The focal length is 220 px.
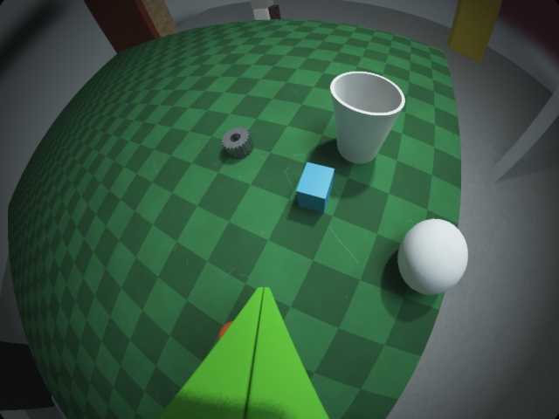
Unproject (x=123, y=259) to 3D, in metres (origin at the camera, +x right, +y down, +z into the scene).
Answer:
(-0.214, 0.069, 0.237)

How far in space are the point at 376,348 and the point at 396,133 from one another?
0.844 feet

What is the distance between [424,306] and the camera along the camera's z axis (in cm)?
16.4

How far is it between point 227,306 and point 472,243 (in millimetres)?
1225

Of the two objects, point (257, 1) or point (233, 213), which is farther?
point (257, 1)

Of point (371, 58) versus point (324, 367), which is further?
point (371, 58)

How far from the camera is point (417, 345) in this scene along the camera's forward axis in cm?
15.0

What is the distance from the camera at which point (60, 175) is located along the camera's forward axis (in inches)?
14.86

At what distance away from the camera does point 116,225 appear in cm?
26.1

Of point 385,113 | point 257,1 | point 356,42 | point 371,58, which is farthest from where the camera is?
point 257,1

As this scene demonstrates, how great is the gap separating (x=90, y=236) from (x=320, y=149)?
0.391 m

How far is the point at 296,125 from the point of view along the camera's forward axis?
27.6 cm

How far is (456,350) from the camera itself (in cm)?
61.3

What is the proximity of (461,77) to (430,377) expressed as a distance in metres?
2.493

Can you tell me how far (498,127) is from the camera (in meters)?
1.034

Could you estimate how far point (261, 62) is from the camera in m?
0.366

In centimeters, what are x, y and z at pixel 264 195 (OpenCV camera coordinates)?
(-1.7, -1.5, 24.0)
